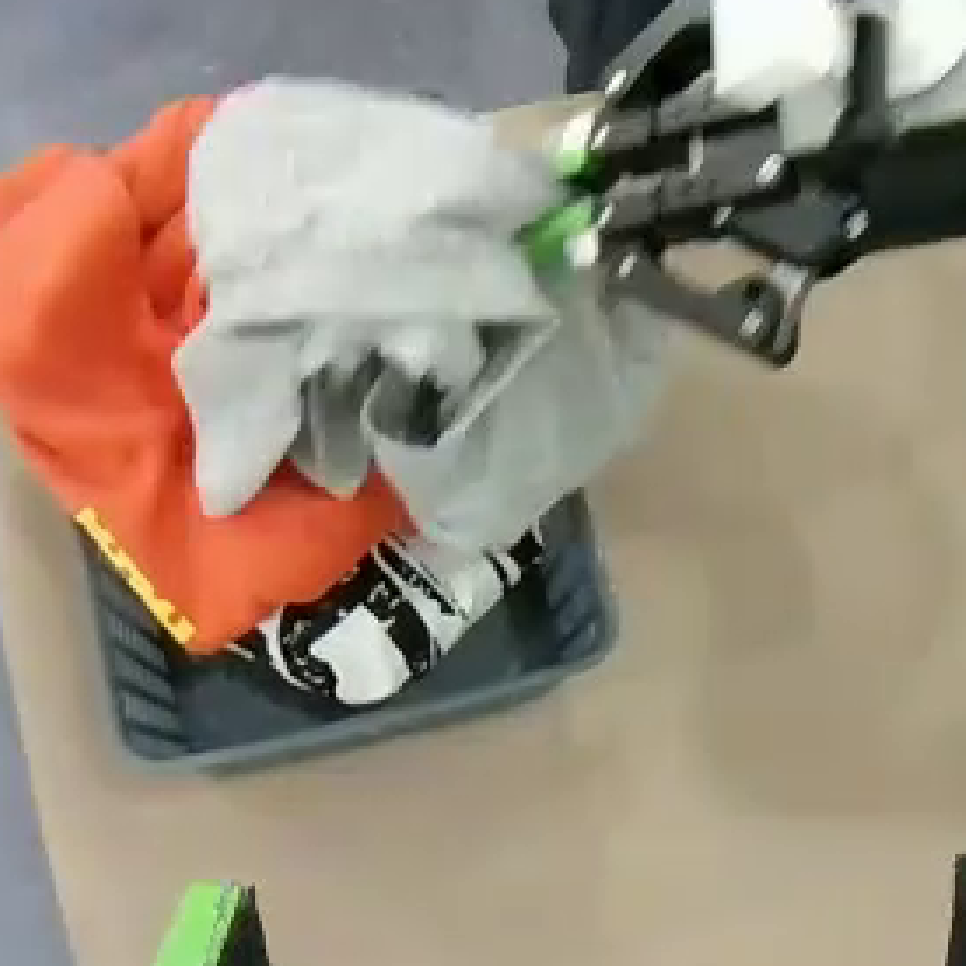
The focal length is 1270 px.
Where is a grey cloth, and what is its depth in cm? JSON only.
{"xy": [383, 330], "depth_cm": 38.4}
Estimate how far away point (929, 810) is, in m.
0.66
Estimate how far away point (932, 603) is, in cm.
69.3
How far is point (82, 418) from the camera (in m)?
0.50
